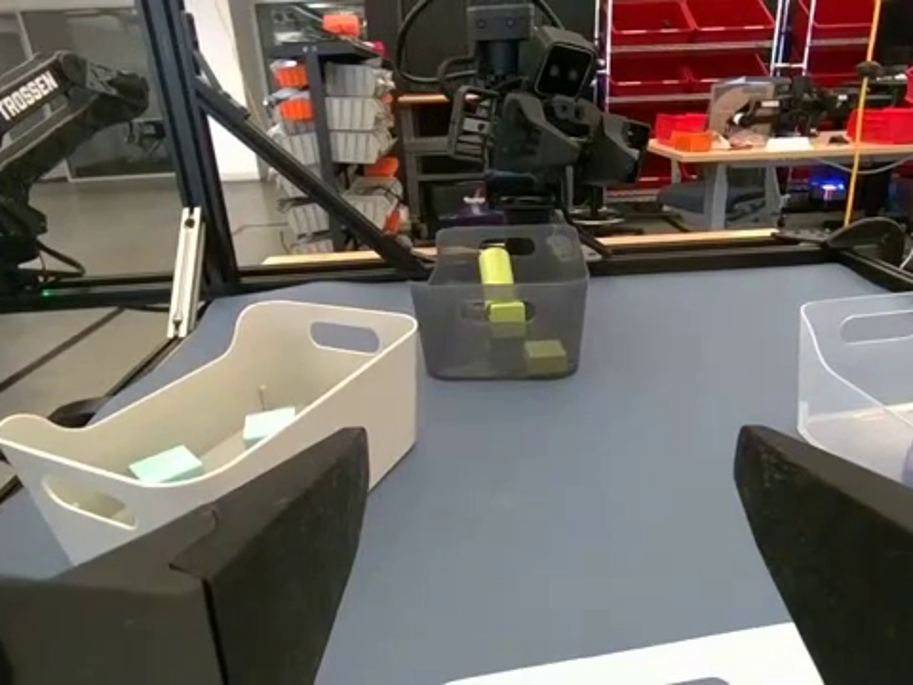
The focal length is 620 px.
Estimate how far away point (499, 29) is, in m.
0.53
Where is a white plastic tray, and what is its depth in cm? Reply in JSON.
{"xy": [284, 362], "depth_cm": 43.5}
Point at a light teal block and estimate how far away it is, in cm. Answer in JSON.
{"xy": [174, 465], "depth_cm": 34.5}
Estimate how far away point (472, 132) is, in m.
0.50
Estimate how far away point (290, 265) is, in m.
0.74
